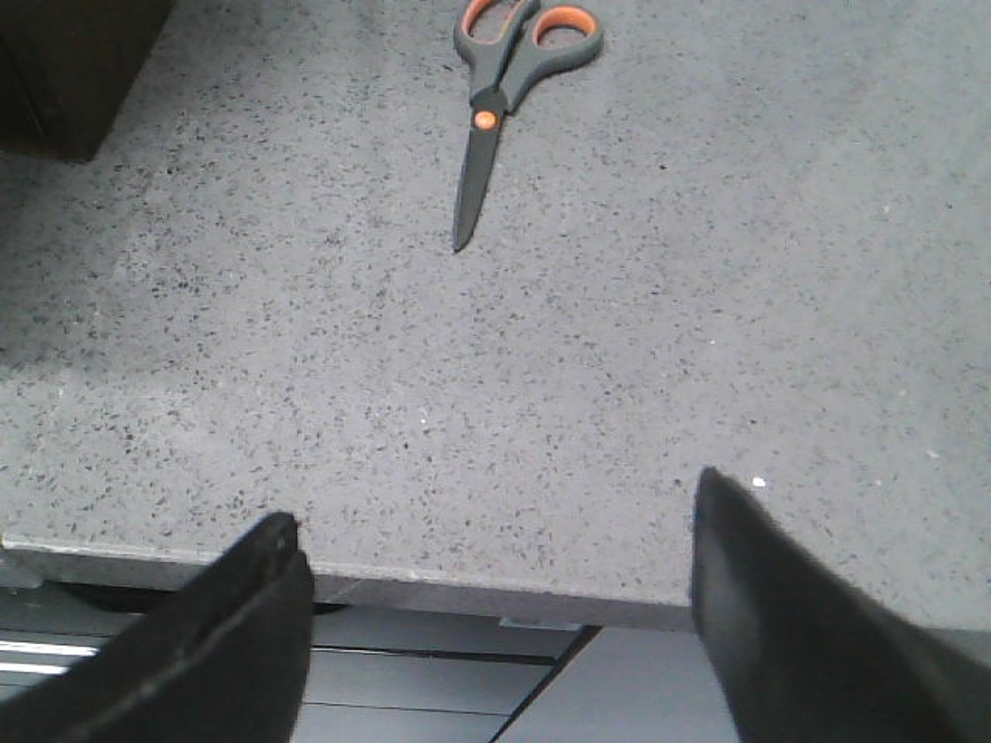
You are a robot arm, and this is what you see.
**Question:** The scissors: how far in front of the fingers, along the direction the hand points?
A: 154 mm
B: 335 mm
**Answer:** B

**Question:** My fingers vs the scissors: how far apart, left to right?
**Answer:** Right: 5 mm

